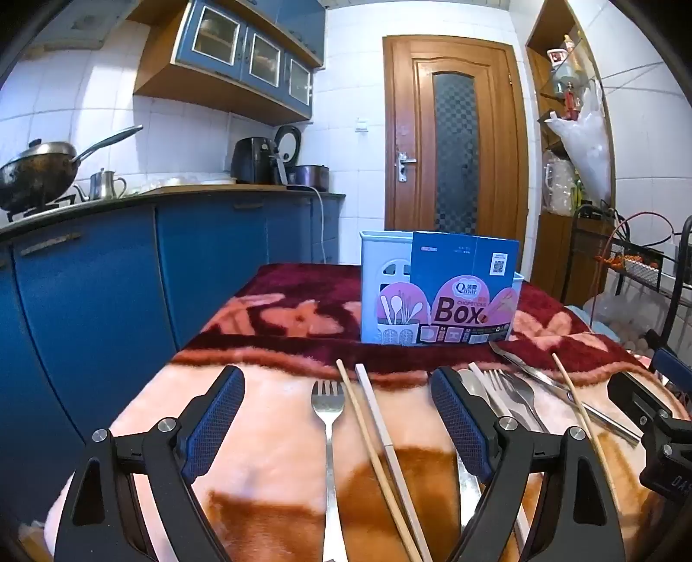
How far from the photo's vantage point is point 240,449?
142mm

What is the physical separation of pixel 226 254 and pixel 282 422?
722 mm

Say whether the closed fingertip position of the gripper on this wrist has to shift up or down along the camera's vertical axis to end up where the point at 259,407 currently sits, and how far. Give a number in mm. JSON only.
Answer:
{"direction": "down", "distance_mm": 49}

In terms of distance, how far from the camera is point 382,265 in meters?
0.254

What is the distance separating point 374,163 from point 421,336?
146.8 centimetres

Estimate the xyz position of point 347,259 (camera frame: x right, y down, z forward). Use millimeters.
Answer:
(44, -237, 1724)

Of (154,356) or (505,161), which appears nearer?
(154,356)

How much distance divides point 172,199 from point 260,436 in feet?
2.080

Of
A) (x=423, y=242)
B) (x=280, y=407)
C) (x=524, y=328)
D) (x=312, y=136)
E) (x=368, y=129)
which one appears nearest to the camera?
(x=280, y=407)

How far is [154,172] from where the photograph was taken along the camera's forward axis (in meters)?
0.866

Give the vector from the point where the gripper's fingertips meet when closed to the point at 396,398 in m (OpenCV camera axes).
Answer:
(0.043, 0.044, 0.060)

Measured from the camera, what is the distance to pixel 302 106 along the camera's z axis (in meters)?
1.341

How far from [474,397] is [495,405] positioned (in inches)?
4.76

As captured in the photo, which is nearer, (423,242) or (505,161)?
(423,242)

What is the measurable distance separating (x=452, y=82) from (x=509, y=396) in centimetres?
171.9

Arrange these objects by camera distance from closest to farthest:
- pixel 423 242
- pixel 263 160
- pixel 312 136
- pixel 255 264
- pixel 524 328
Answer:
pixel 423 242 < pixel 524 328 < pixel 255 264 < pixel 263 160 < pixel 312 136

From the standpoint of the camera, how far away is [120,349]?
0.458 metres

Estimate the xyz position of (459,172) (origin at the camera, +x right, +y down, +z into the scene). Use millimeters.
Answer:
(682, -704, 1297)

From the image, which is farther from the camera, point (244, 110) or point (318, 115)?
point (318, 115)

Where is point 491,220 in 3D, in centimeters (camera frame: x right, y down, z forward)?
(87.6, -43.7, 132.3)

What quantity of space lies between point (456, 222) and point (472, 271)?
1346 millimetres

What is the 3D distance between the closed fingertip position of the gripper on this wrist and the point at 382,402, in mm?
80

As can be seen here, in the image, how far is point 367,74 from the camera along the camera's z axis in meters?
1.256

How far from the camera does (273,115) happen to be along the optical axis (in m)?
1.320

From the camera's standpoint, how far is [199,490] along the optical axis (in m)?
0.107

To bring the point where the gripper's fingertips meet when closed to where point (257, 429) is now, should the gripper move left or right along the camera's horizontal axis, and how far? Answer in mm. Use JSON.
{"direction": "left", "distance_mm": 57}

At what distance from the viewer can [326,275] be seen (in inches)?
19.86
